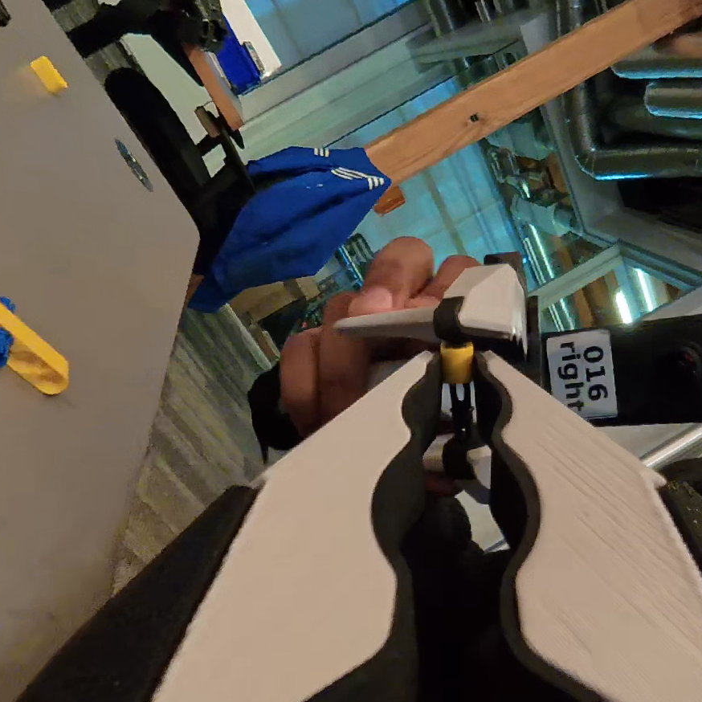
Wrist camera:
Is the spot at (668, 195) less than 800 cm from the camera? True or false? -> True
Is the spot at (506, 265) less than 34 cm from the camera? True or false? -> True
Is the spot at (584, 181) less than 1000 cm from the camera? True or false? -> True
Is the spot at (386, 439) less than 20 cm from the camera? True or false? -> True
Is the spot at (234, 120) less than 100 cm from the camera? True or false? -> False
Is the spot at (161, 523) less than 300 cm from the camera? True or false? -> True
